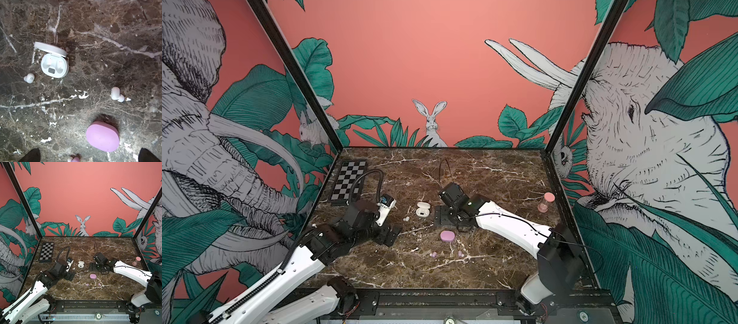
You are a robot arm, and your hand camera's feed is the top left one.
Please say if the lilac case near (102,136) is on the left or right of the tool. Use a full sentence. For alignment with the lilac case near (102,136), the direction of travel is right.
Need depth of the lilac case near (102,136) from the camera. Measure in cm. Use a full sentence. The depth of the lilac case near (102,136) is 18.3 centimeters.
